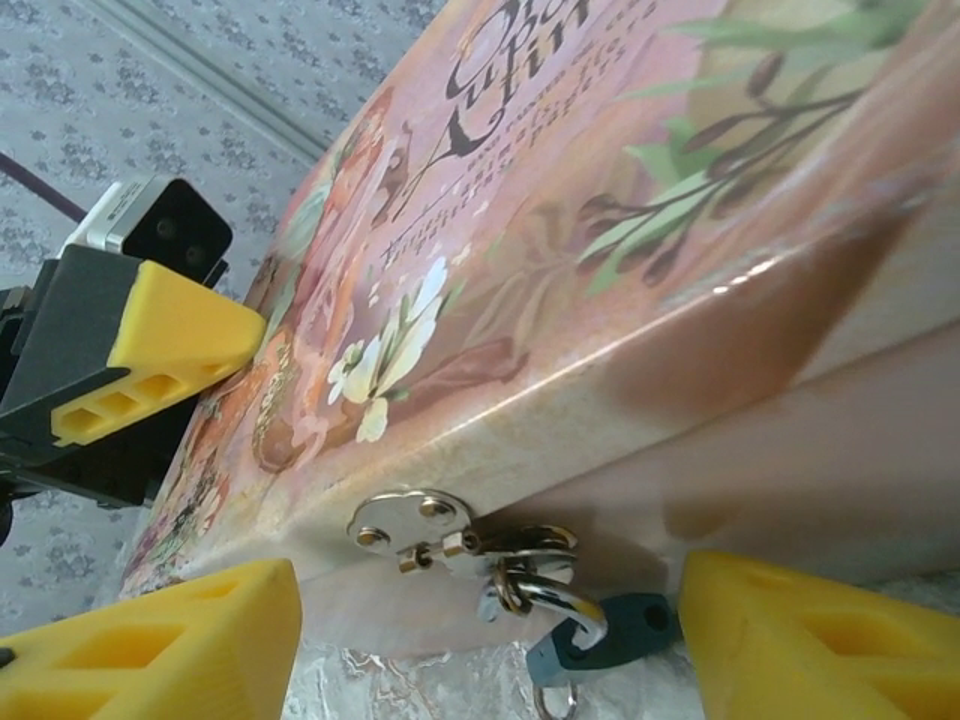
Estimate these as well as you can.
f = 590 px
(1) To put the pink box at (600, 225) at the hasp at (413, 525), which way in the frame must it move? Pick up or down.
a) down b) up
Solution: a
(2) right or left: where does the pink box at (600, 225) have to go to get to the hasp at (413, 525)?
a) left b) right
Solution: a
